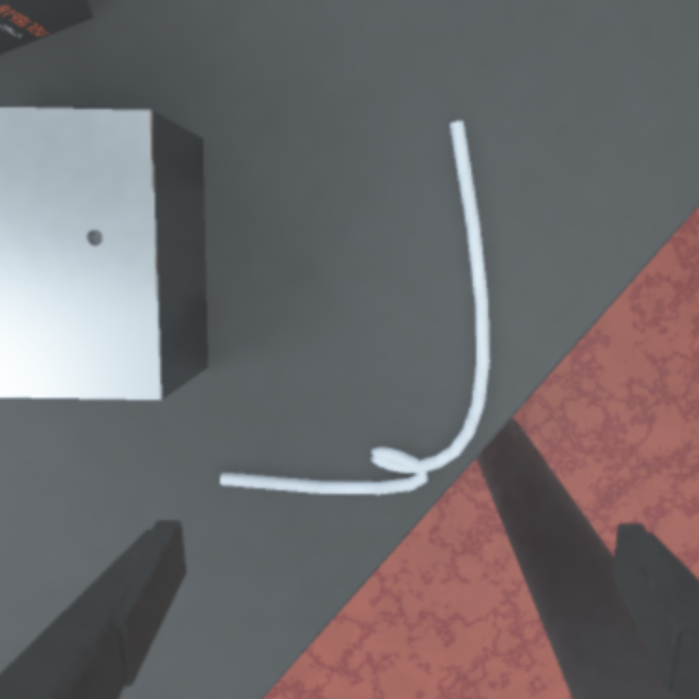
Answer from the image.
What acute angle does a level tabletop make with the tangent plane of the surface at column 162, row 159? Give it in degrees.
90
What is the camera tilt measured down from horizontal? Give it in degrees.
81
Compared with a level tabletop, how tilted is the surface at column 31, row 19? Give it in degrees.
90
